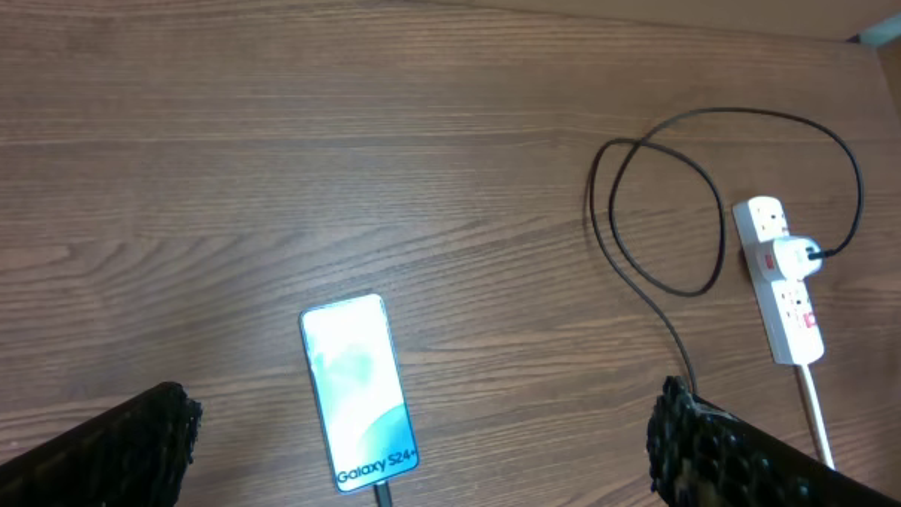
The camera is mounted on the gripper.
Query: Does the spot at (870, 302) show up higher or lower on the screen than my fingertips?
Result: higher
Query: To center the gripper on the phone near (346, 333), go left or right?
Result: left
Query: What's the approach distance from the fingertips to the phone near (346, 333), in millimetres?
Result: ~282 mm
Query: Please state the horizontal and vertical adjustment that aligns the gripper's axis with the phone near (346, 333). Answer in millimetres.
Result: left by 74 mm / down by 194 mm
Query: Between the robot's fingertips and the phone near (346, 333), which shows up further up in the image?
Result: the phone near (346, 333)
